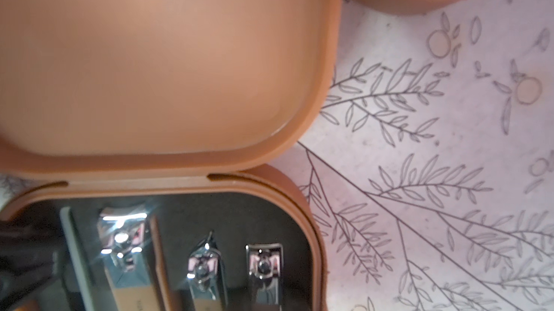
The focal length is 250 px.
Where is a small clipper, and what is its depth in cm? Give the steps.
Pixel: (206, 271)
Opposite edges: (191, 294), (224, 286)
Apparent size = √((224 − 191)² + (294 − 286)²) = 34 px
True size ≈ 1.2 cm
Depth = focal length × true size / apparent size = 250 × 1.2 / 34 = 8.8 cm
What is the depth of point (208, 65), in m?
0.068
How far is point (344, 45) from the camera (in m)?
0.080
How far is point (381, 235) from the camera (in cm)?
9.8
